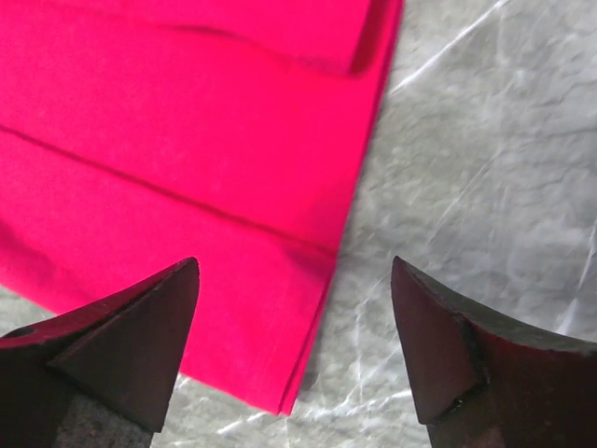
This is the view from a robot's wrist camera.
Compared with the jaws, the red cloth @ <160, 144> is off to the left.
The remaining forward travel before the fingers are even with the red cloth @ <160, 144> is sixty-eight millimetres.
